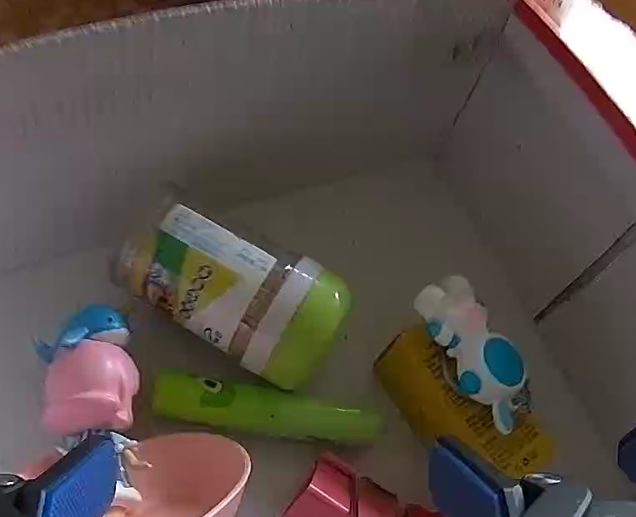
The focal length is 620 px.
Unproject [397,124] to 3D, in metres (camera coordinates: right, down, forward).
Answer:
(0.035, -0.059, 0.271)

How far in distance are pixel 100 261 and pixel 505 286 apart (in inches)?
7.04

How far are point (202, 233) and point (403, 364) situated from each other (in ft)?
0.279

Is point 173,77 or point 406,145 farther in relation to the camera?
point 406,145

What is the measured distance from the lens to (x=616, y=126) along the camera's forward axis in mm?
208

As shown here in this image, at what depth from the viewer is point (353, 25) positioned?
20.9 cm

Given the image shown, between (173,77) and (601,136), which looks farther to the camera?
(601,136)

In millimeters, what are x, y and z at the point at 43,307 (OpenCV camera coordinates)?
(-104, 18, 222)

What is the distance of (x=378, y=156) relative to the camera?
0.937 ft

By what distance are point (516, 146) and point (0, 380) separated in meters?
0.226

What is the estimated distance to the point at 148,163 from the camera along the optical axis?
215 millimetres

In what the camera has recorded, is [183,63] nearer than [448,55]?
Yes

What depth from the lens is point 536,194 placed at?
25.4 cm

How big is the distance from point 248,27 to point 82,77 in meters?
0.054

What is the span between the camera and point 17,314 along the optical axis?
217mm

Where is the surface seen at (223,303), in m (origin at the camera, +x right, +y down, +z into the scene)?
(-0.030, 0.014, 0.197)

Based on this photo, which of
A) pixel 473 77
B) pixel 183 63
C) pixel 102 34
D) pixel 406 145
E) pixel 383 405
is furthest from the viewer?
pixel 406 145

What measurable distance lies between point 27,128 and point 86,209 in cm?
5.0

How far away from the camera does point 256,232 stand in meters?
0.263

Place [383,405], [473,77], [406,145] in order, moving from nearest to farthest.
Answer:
[383,405] < [473,77] < [406,145]

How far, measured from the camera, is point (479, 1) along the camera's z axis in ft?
0.738

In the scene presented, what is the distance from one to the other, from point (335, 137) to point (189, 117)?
2.86 inches

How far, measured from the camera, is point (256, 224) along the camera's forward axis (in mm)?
265
